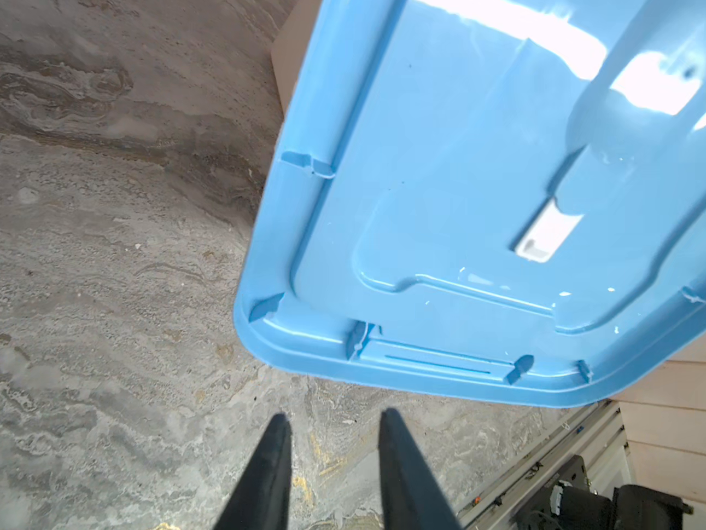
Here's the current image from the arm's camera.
on the wrist cam picture how far up or down is the blue lid located at (580, 56) from where the fingers aim
[millimeters] No need to be exact.
up by 80 millimeters
Estimate how far the blue lid located at (580, 56) sits to the left or right of the gripper tips. [millimeters] No need to be exact.
right by 75 millimeters
depth of the blue lid located at (580, 56)
[millimeters] No need to be exact.
109 millimeters
